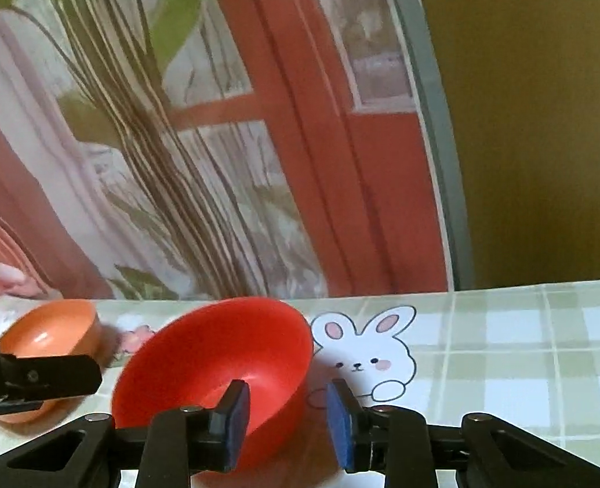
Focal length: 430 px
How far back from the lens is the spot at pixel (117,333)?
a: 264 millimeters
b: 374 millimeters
b
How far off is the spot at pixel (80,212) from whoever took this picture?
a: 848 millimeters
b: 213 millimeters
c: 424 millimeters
c
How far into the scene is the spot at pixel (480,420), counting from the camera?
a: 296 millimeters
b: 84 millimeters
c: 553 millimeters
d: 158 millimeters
b
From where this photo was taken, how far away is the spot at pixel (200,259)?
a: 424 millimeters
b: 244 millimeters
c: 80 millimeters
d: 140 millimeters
a
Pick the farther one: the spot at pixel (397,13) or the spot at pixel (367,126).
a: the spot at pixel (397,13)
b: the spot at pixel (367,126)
b
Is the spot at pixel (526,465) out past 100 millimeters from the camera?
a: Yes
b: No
b
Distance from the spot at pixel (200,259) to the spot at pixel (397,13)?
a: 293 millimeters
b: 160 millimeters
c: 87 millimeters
a
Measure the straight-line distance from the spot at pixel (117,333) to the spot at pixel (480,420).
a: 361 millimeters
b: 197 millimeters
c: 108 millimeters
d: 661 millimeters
a
